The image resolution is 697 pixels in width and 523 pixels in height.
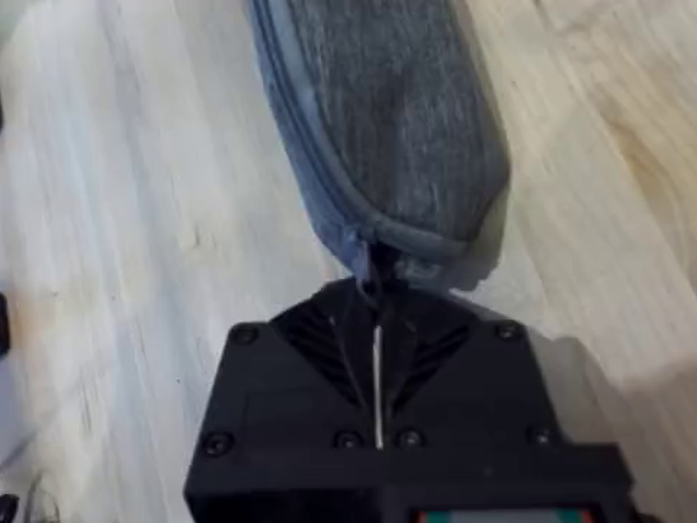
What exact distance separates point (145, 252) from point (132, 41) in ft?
0.470

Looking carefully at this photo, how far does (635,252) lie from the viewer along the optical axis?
187 mm

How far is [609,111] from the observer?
7.68 inches

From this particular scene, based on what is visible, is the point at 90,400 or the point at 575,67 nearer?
the point at 575,67

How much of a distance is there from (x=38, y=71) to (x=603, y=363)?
17.17 inches

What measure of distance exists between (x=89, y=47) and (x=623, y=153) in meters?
0.359

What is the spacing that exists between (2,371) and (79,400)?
9.6 centimetres

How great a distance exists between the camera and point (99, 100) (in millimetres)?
368

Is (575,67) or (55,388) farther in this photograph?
(55,388)

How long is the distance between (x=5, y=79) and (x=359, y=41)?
1.239 feet

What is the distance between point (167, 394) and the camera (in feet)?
1.010

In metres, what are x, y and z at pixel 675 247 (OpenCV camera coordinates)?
(0.114, -0.005, 0.180)

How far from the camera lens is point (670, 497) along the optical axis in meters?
0.175

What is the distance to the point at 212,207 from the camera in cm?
30.2

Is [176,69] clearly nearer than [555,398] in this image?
No

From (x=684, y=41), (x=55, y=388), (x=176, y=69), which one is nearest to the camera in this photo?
(x=684, y=41)

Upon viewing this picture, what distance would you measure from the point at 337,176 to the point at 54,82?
0.319 m

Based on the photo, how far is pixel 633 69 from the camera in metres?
0.192

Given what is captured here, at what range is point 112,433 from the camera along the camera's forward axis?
330 mm

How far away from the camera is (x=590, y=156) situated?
0.648 feet

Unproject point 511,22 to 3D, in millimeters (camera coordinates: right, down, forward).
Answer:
(69, -100, 218)

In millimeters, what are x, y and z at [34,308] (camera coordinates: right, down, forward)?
(-221, 33, 386)

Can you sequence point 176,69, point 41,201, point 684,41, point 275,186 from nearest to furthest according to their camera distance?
point 684,41 < point 275,186 < point 176,69 < point 41,201
